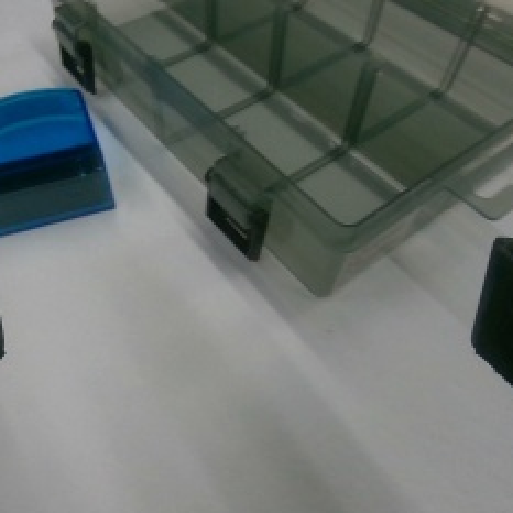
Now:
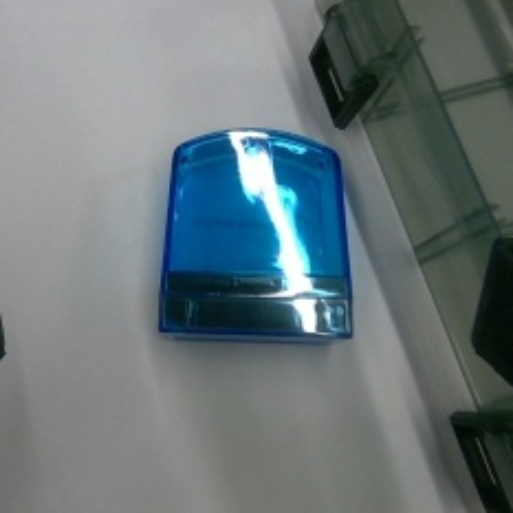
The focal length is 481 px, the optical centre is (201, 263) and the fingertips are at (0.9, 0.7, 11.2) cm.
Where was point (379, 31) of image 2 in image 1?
[75, 13]
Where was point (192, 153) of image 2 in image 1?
out of view
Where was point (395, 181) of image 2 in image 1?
[143, 115]
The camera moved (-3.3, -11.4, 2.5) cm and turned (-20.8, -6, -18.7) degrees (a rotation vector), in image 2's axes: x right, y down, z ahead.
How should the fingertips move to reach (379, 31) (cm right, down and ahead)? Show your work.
Same point in image 1: (75, 13)
Lens distortion: small
With the camera's turn undone = (75, 13) rotated by (20.8, 6, 18.7) degrees = (242, -299)
Disparity in y = -299 - 31 = -330 px
Pixels from centre = -299 - 263 = -562 px
Depth = (focal length * move down - pixels from centre * move ahead) / disparity = (481 * (-11.4) - (-562) * 2.5) / (-330) = (-5483.4 - (-1405)) / (-330) = -4078.4 / (-330) = 12.4 cm
Right of the camera = (x - centre x) * depth / focal length = (379 - 201) * 12.4 / 481 = 4.6 cm
Down from the camera = (y - centre y) * depth / focal length = (31 - 263) * 12.4 / 481 = -6.0 cm
Offset = (right, down, depth) - fingertips = (4.6, -6.0, 12.4) - (0.9, 0.7, 11.2) = (3.7, -6.7, 1.2) cm
If I closed now, would that point be between the fingertips? no
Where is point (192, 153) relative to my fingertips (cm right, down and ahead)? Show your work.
Same point in image 1: out of view, so can't triangulate
Estimated depth ~ 13.4 cm
Right of the camera = (x - centre x) * depth / focal length = (192 - 201) * 13.4 / 481 = -0.3 cm
Down from the camera = (y - centre y) * depth / focal length = (153 - 263) * 13.4 / 481 = -3.1 cm
Offset = (right, down, depth) - fingertips = (-0.3, -3.1, 13.4) - (0.9, 0.7, 11.2) = (-1.2, -3.8, 2.2) cm
If I closed now, would that point be between the fingertips? no
